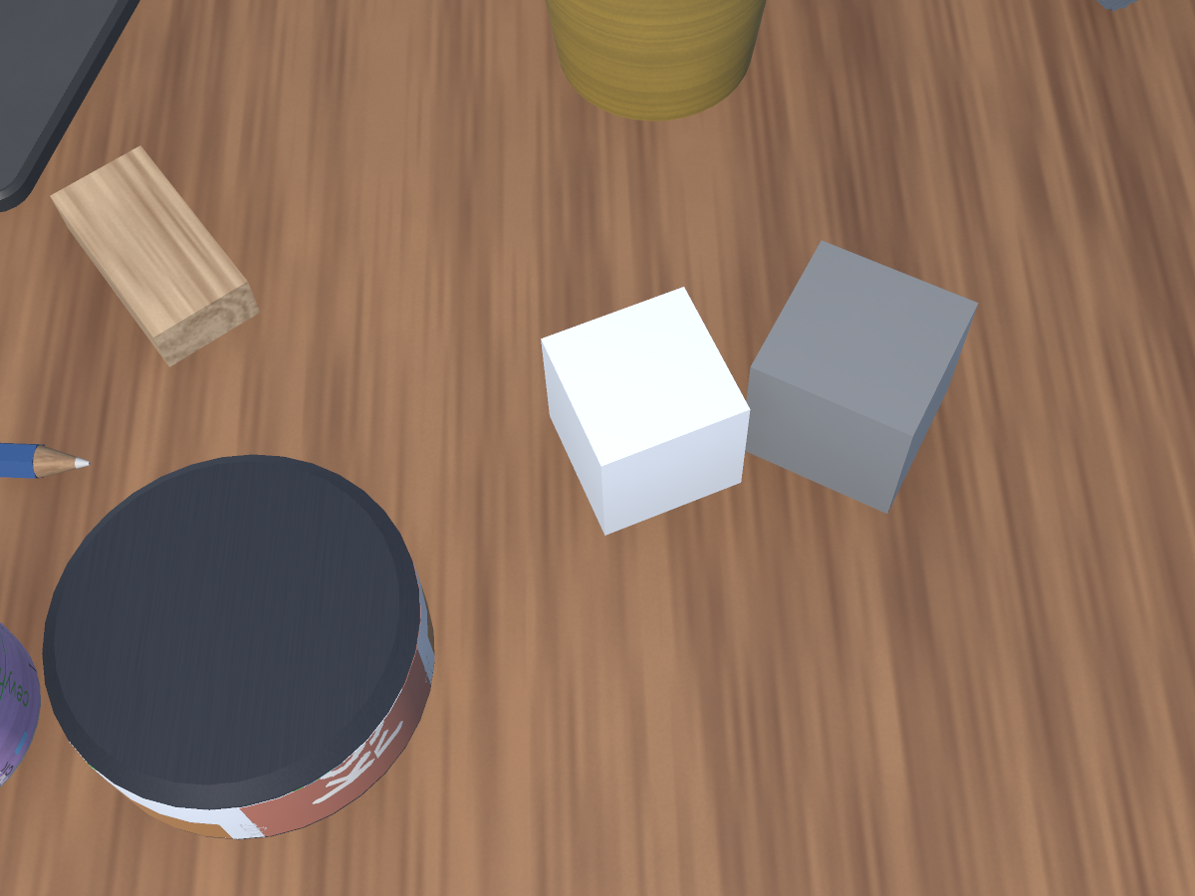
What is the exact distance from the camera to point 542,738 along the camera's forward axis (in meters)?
0.35

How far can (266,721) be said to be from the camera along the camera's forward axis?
0.32m

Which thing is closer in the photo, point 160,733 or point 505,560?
point 160,733

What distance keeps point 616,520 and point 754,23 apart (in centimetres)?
15.2

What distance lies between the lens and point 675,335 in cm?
36.1

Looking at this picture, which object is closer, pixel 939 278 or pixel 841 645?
pixel 841 645

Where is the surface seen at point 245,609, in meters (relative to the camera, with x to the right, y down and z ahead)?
(-0.079, 0.036, 0.333)

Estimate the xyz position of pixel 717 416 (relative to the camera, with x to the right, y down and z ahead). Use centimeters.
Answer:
(2.8, -0.7, 35.0)

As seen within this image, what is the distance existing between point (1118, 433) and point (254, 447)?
0.740ft

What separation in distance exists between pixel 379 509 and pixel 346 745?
5.7 cm

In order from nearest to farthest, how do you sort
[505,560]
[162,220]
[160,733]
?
[160,733] → [505,560] → [162,220]

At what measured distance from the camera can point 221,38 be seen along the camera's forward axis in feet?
1.51

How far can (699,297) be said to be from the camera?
1.350 feet

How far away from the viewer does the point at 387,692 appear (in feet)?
1.07

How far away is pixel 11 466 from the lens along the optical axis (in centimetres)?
38.3

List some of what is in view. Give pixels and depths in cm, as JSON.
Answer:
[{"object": "cube", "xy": [645, 409], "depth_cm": 35.1}]

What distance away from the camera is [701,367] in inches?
14.03

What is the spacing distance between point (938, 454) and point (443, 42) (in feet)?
0.65
